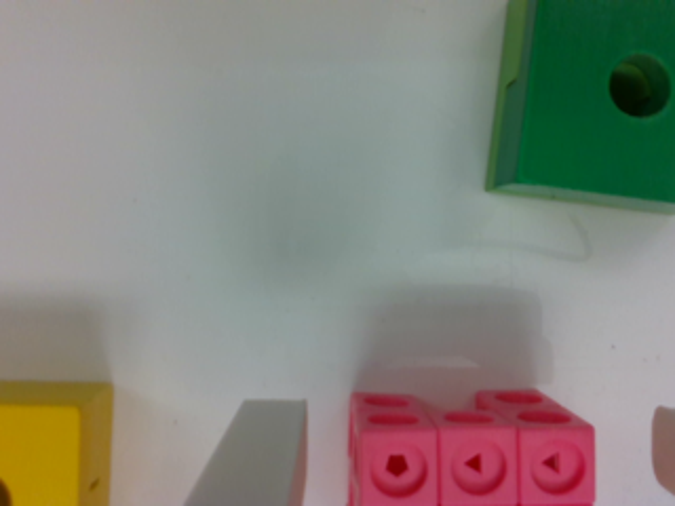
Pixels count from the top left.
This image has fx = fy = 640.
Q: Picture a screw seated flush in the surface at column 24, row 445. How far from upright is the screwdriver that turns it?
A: 2°.
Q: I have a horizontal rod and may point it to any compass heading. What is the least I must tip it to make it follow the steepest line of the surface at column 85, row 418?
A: 89°.
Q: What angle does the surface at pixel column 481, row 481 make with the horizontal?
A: 9°.
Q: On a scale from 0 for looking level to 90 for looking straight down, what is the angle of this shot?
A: 87°.
